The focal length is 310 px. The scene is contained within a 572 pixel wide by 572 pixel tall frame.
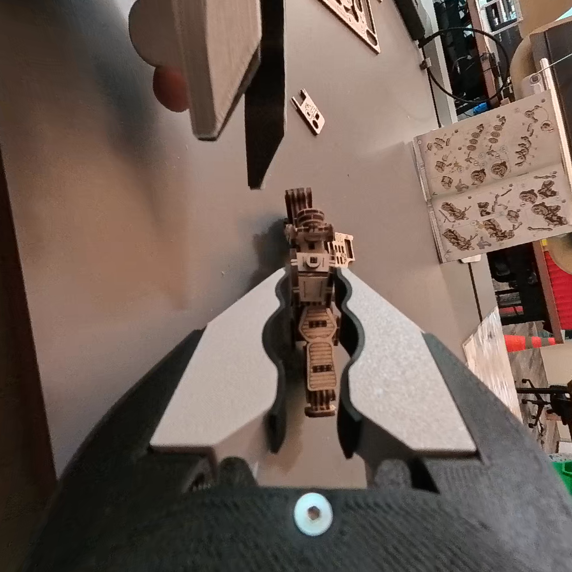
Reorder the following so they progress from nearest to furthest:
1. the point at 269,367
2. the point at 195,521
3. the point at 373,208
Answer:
the point at 195,521, the point at 269,367, the point at 373,208

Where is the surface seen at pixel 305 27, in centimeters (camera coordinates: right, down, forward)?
(1.9, -22.1, 27.5)

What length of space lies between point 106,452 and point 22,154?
111mm

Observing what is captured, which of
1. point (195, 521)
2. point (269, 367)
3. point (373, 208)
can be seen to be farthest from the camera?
point (373, 208)

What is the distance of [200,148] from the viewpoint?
0.571 feet

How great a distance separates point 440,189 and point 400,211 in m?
0.107

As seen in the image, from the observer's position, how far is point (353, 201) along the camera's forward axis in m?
0.278

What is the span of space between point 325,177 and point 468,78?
76.51 inches

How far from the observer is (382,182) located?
331 millimetres

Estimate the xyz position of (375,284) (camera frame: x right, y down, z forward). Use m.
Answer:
(0.084, -0.001, 0.279)

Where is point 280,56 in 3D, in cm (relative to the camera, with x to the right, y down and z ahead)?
(-0.1, -8.5, 11.9)

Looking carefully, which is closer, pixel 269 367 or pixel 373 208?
pixel 269 367

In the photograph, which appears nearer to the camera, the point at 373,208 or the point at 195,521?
the point at 195,521

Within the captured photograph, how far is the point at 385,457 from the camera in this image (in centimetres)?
6.6

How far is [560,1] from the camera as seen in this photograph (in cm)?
134.2

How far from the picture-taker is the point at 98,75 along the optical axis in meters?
0.145

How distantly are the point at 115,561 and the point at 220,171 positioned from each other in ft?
0.556

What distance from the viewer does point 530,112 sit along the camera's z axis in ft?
1.204

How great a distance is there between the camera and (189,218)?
16.1 cm

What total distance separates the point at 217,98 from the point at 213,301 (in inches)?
4.00

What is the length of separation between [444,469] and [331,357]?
0.317 ft

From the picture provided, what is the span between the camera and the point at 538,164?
1.225ft
